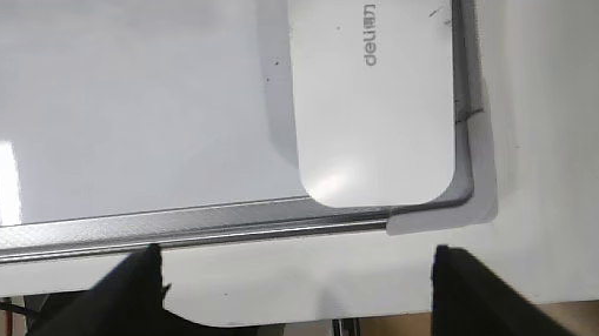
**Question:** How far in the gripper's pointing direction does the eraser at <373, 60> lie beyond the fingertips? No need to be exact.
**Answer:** 0.11 m

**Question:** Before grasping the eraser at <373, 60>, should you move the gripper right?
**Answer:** yes

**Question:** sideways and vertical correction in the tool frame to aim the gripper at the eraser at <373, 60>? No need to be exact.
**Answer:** 0.03 m right; 0.02 m up

